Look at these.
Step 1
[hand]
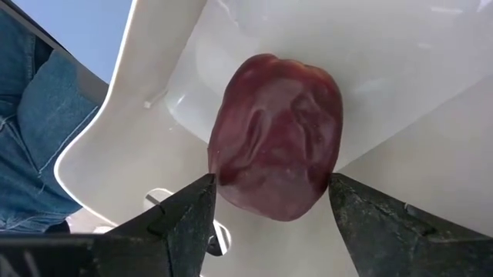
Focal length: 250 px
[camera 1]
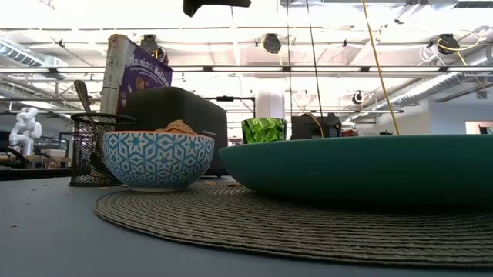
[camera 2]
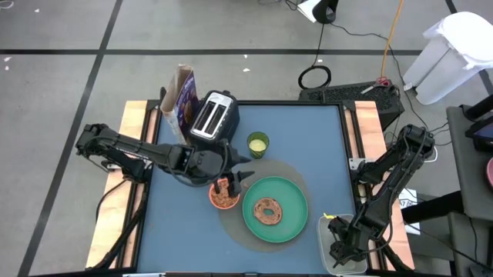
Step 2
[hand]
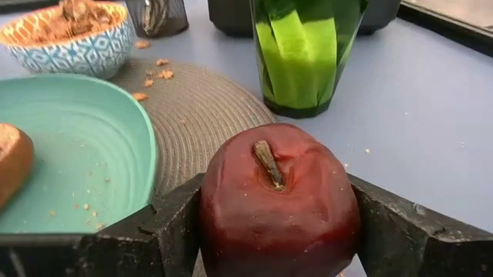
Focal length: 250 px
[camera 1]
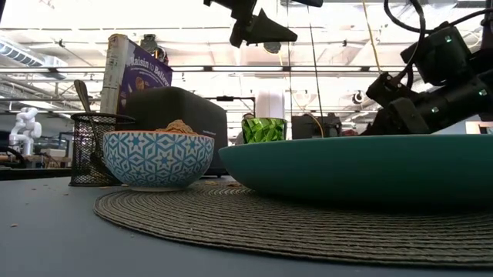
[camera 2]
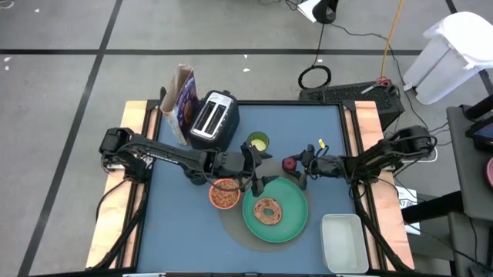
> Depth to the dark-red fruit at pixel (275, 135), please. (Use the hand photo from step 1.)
109 mm, roughly.
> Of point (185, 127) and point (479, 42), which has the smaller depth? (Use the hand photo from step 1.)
I'd say point (479, 42).
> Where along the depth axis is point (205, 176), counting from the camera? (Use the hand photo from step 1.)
The depth is 100 mm.
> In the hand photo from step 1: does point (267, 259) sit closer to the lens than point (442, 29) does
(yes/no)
No
